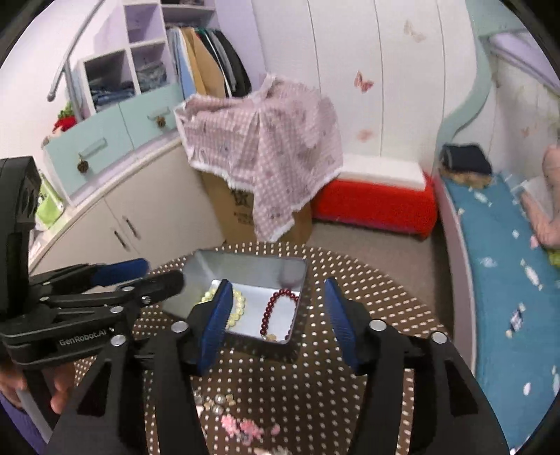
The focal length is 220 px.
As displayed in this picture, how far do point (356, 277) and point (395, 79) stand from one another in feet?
4.26

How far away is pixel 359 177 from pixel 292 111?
55.5cm

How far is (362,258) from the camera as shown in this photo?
1179 millimetres

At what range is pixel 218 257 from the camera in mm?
259

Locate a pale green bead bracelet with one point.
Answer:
(239, 305)

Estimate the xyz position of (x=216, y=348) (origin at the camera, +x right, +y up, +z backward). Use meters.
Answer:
(-0.025, -0.049, -0.080)

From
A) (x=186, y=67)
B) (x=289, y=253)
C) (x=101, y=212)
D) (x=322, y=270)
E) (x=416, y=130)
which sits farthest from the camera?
(x=416, y=130)

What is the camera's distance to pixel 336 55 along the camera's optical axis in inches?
37.18

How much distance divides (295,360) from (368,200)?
1.13m

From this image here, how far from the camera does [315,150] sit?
103.2 centimetres

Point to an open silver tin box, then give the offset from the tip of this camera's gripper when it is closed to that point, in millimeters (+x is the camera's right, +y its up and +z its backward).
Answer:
(210, 266), offset (-89, -8, -149)

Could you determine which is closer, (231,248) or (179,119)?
(231,248)

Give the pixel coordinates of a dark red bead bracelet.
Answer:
(269, 311)

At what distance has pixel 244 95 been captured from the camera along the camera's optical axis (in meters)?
1.16

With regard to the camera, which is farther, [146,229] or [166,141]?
[166,141]

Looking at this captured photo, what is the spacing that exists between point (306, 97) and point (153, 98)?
30.61 inches

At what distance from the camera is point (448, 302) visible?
808 mm

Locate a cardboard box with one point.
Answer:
(237, 210)

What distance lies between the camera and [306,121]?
3.140 ft

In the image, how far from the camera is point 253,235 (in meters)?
1.18

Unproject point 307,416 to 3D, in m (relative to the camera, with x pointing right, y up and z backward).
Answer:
(0.031, -0.180, -0.152)
